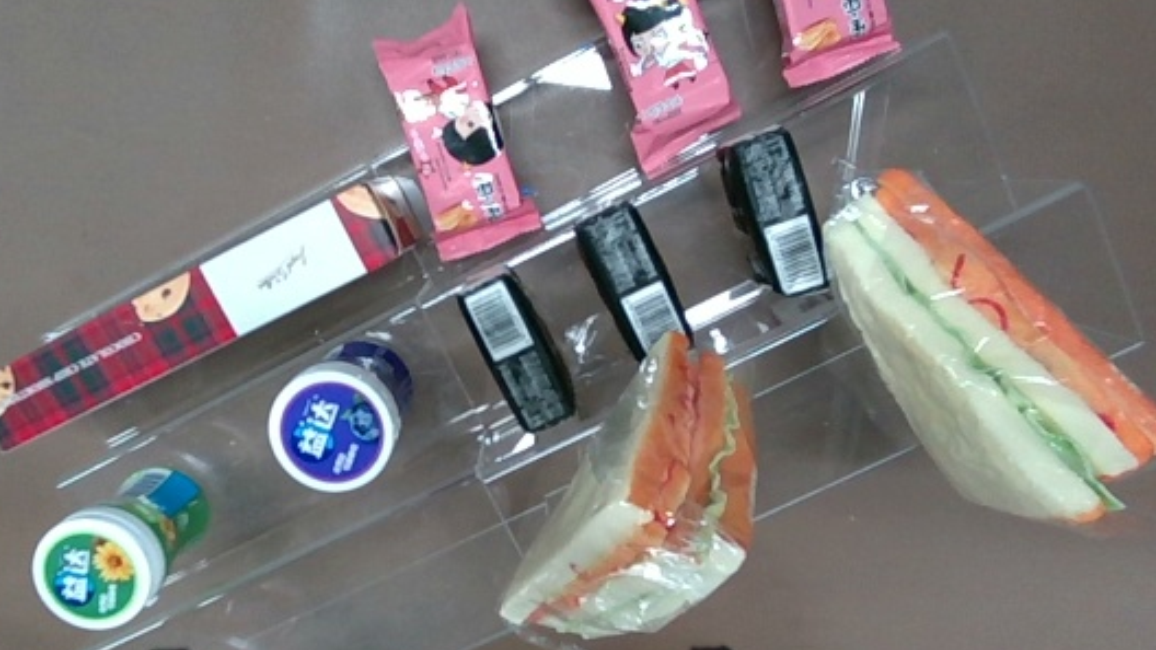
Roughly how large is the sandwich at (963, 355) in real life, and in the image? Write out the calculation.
True size ≈ 14.6 cm
Edge pixels: (826, 223), (1119, 506)
Apparent size = √((1119 − 826)² + (506 − 223)²) = 407 px
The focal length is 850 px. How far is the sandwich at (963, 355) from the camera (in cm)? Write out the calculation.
Distance from the camera = focal length × true size ÷ apparent size = 850 × 14.6 ÷ 407 = 30.5 cm
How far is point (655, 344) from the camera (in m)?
0.37
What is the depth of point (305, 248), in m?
0.41
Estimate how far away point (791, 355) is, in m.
0.52
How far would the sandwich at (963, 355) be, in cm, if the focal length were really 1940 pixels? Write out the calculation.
Distance from the camera = focal length × true size ÷ apparent size = 1940 × 14.6 ÷ 407 = 69.6 cm
